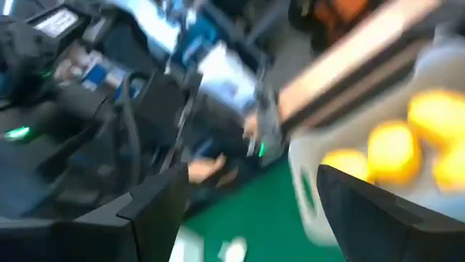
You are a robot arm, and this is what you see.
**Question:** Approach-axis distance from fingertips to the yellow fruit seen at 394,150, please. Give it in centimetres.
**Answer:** 12.7cm.

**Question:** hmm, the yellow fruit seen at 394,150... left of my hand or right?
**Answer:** Right.

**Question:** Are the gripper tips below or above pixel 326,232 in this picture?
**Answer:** Above.

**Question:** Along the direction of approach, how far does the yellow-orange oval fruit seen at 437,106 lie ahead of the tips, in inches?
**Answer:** 4.8in.

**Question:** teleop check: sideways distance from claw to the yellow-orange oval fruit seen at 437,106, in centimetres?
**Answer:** Right 18.4cm.

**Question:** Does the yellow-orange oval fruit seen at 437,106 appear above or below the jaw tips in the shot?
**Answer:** Above.

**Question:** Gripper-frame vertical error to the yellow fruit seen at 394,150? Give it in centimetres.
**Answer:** Down 4.8cm.

